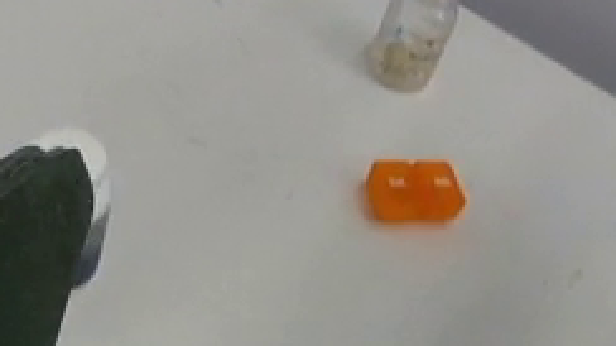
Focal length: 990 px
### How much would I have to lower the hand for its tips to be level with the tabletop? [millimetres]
Around 367 mm

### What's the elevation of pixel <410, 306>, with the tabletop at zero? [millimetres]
Around 0 mm

